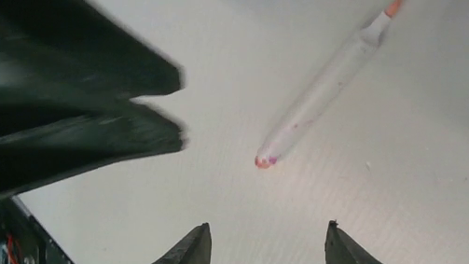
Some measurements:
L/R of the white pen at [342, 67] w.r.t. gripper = right
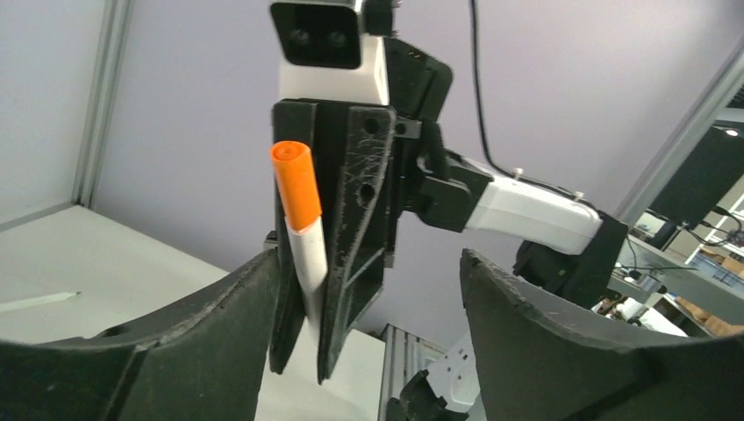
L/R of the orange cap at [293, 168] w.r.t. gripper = left
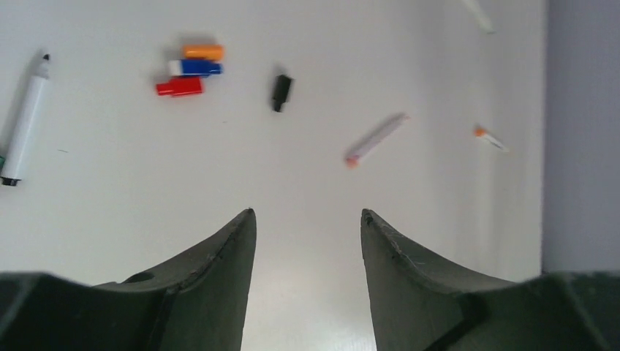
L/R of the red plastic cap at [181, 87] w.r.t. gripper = left
